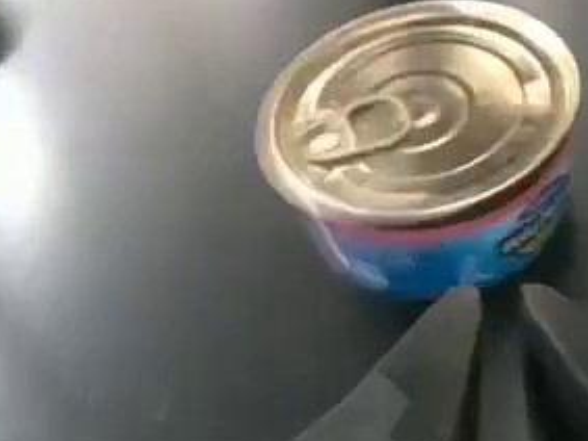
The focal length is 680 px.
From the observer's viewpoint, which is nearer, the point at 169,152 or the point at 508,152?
the point at 508,152

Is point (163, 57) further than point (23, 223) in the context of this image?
Yes

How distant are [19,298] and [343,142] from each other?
0.131 meters

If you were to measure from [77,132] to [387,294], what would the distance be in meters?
0.163

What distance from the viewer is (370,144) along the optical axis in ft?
0.546

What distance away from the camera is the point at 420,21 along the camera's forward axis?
18.6 centimetres

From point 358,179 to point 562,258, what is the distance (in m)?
0.068

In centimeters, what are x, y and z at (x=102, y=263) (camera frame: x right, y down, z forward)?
(-6.1, 1.4, 24.2)

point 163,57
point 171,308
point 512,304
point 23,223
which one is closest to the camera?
point 512,304

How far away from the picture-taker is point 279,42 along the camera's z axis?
0.297 meters

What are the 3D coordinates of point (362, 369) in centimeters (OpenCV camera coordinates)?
(1.9, 4.0, 18.4)

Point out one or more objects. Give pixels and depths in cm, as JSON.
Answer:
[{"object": "gold-topped can", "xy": [422, 134], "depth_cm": 16.3}]

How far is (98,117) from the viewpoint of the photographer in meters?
0.300

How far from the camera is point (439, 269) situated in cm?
16.8

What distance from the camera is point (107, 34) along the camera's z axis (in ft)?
1.125

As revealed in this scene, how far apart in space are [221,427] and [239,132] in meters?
0.118

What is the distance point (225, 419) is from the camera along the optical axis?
0.189 m

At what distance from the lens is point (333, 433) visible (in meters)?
0.062
